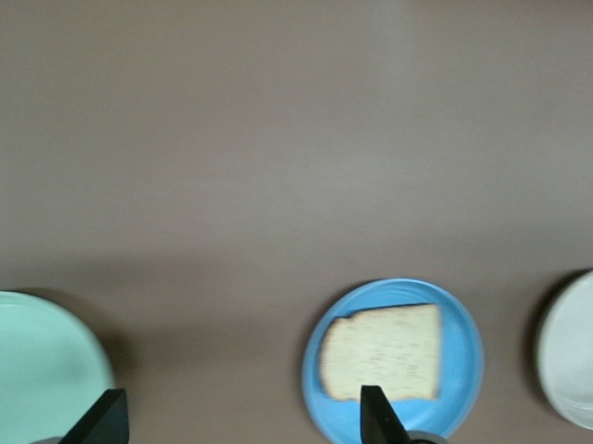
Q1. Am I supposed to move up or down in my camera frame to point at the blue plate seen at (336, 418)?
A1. Down.

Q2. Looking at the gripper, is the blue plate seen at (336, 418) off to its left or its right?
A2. Easy: right.

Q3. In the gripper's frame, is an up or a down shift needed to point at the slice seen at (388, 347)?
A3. Shift down.

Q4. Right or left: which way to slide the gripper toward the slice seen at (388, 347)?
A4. My answer: right.

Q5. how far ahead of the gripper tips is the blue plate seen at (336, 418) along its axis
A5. 24.4cm in the pointing direction.

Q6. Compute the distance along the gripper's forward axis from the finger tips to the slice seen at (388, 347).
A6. Roughly 25.1cm ahead of the tips.

